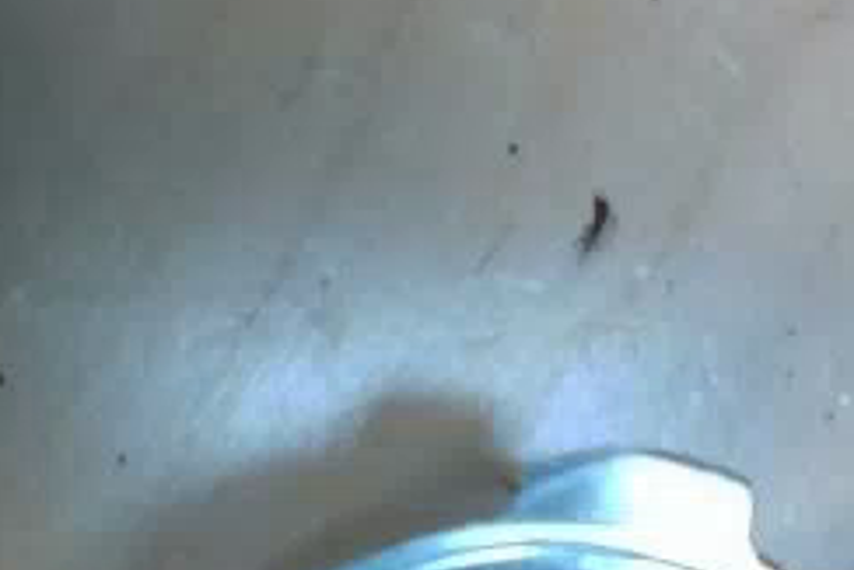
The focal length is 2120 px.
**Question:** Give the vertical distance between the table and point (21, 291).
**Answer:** About 0.0 cm

